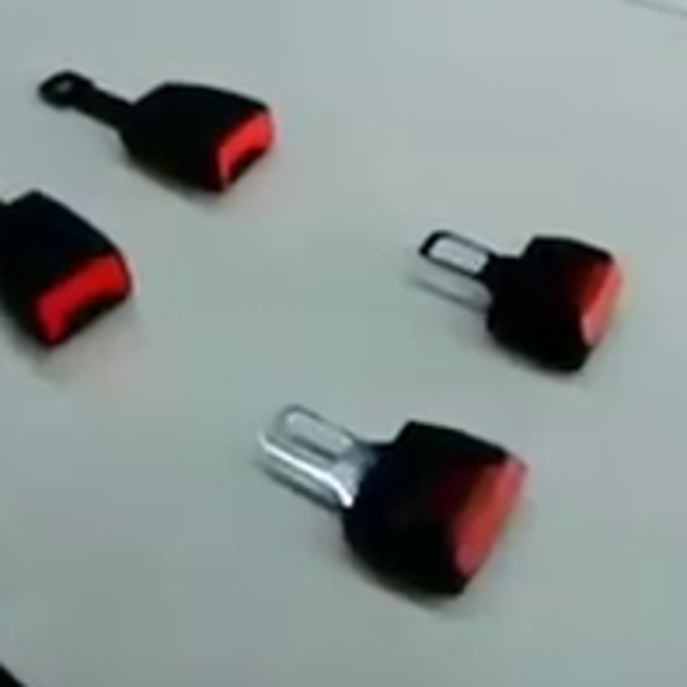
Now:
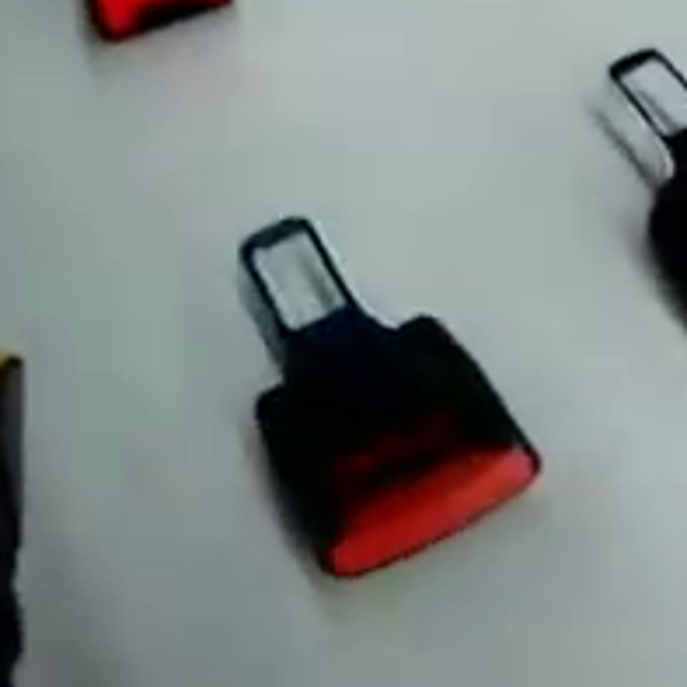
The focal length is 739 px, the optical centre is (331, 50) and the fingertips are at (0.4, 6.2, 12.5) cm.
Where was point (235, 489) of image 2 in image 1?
[344, 584]
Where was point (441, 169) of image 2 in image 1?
[340, 348]
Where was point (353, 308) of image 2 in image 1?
[356, 440]
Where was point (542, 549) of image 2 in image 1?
[548, 523]
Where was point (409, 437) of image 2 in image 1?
[444, 488]
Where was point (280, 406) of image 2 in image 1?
[357, 510]
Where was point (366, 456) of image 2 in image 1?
[426, 511]
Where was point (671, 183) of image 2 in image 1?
[492, 303]
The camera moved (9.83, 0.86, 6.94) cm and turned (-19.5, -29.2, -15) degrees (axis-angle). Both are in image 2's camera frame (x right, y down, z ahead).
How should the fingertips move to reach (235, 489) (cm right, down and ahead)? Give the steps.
In image 1: (344, 584)
Lens distortion: too large to triangulate
Depth ≈ 15.3 cm
Right of the camera ≈ -2.3 cm
Down from the camera ≈ 10.5 cm
From the fingertips = (right, down, depth) − fingertips = (-2.3, 10.5, 15.3) − (0.4, 6.2, 12.5) = (-2.7, 4.3, 2.8) cm
Between the fingers? no
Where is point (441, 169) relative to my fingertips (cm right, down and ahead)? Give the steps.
In image 1: (340, 348)
Lens distortion: large, but it mostly cancels out here
Without the rotation = (340, 348) rotated by (19.5, 29.2, 15) degrees = (684, 142)
Parallax in x = 684 − 441 = 243 px
Pixels from centre = 684 − 331 = 353 px
Depth = (focal length × move right − pixels from centre × move ahead) ÷ parallax = (739 × 9.83 − 353 × 6.94) ÷ 243 = (7264.37 − 2449.82) ÷ 243 = 4814.55 ÷ 243 = 19.8 cm
Right of the camera = (x − centre x) × depth ÷ focal length = (441 − 331) × 19.8 ÷ 739 = 2.9 cm
Down from the camera = (y − centre y) × depth ÷ focal length = (169 − 50) × 19.8 ÷ 739 = 3.2 cm
From the fingertips = (right, down, depth) − fingertips = (2.9, 3.2, 19.8) − (0.4, 6.2, 12.5) = (2.5, -3.0, 7.3) cm
Between the fingers? no
